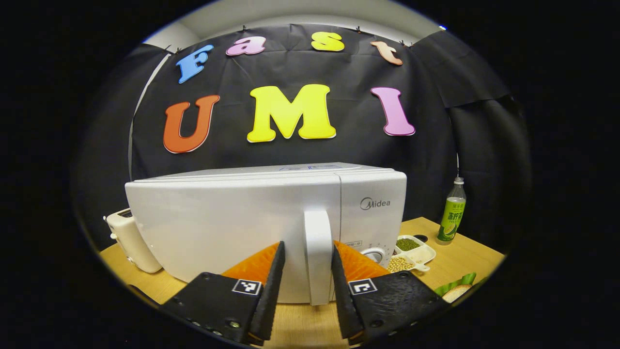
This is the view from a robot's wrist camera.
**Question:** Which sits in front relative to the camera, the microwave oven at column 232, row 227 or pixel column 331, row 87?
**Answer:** the microwave oven at column 232, row 227

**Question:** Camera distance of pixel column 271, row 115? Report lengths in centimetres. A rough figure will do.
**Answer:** It's roughly 56 centimetres from the lens.

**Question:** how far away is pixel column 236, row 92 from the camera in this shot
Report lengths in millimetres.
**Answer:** 524 millimetres from the camera.

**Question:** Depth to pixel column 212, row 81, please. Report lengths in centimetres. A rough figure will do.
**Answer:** Somewhere near 49 centimetres.

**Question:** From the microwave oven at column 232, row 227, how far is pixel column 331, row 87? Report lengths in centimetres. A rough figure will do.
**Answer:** About 69 centimetres.

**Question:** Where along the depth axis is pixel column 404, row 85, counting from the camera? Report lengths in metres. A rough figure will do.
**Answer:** I'd say 0.51 metres.

